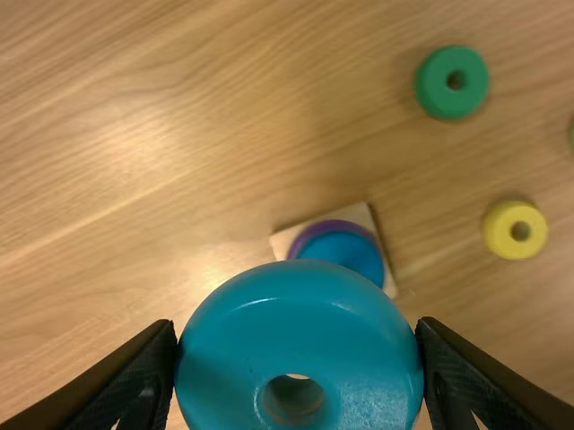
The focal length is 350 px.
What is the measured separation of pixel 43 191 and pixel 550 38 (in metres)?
0.455

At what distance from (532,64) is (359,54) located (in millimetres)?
146

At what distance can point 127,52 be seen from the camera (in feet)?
0.974

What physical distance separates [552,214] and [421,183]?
0.389 feet

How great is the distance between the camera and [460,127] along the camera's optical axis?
11.72 inches

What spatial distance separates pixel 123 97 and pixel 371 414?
31.0cm

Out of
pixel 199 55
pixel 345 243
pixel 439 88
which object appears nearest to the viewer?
pixel 345 243

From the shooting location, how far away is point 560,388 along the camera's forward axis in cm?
31.1

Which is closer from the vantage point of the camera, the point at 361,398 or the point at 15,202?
the point at 361,398

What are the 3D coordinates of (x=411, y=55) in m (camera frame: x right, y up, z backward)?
(0.102, 0.133, -0.294)

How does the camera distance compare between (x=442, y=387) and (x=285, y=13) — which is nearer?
(x=442, y=387)

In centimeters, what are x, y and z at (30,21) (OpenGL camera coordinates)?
(-22.1, 16.4, -29.6)

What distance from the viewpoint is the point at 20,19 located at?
296mm

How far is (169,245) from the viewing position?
12.19 inches

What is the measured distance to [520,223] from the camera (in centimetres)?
28.8

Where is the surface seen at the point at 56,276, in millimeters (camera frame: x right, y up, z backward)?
(-211, -57, -314)

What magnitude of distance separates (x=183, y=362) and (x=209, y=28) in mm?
289

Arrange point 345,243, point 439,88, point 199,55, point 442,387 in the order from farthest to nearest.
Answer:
1. point 199,55
2. point 439,88
3. point 345,243
4. point 442,387

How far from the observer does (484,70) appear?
27.5 centimetres

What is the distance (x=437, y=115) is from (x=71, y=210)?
0.325m

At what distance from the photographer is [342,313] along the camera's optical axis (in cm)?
7.8

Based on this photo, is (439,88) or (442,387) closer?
(442,387)

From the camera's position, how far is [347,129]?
11.79 inches
